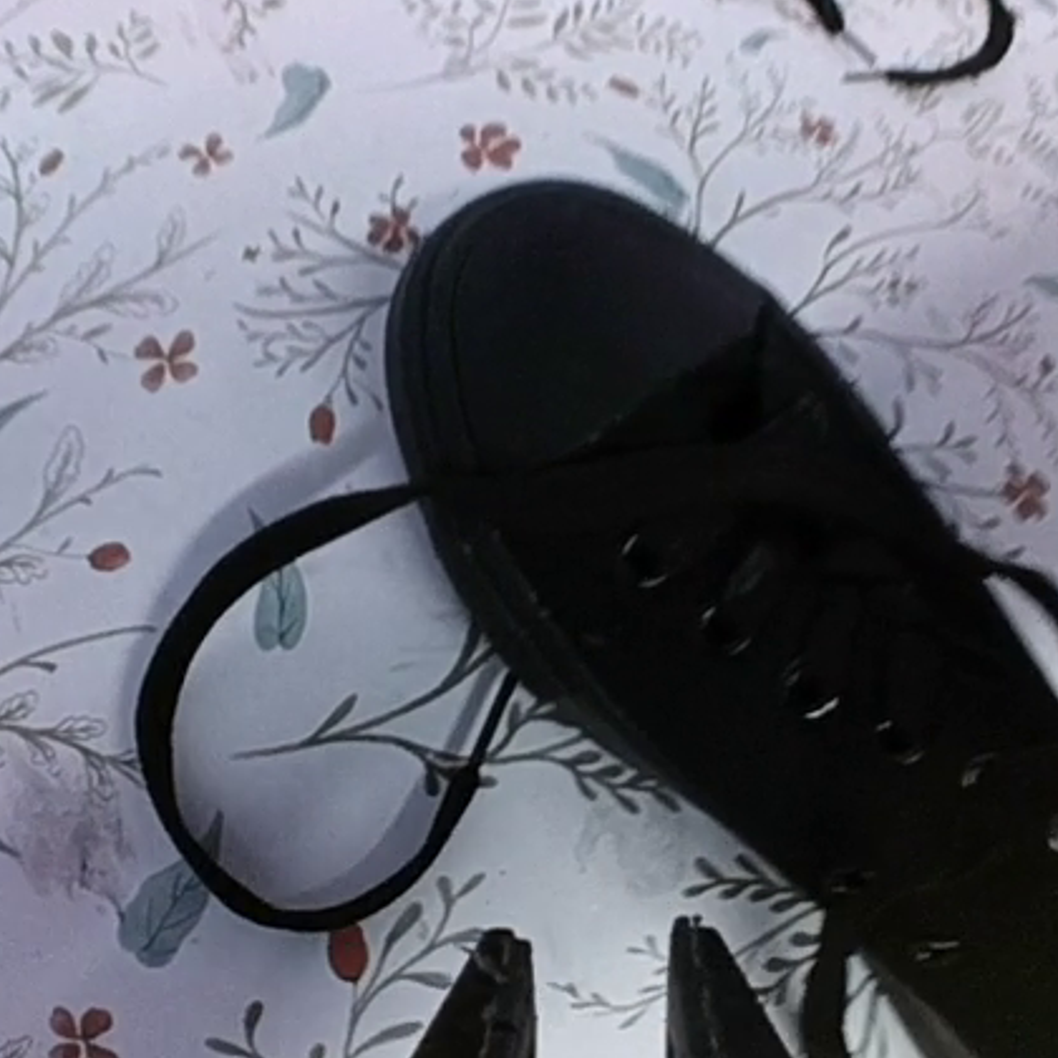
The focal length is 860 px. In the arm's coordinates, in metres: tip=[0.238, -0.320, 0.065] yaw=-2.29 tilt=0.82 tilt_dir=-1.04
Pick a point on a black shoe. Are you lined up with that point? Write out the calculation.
Black shoe: at (688, 537)
Spot straight below the gripper: (499, 906)
Offset right in the image: about 0.018 m
Offset up in the image: about 0.060 m
Image right, in the arm's axes = (cos(yaw), sin(yaw)) = (cos(-2.29), sin(-2.29)) = (-0.659, -0.752)
Image up, in the arm's axes = (-sin(yaw), cos(yaw)) = (0.752, -0.659)
Move = offset right * image right + offset up * image up = 0.018 * (-0.659, -0.752) + 0.060 * (0.752, -0.659) = (0.033, -0.053) m
New position = tip + move = (0.238, -0.320) + (0.033, -0.053) = (0.271, -0.373) m
Length of the move = sqrt(0.033^2 + (-0.053)^2) = 0.062 m
Lined up (within 0.02 m)? 0.062 >= 0.02, so no
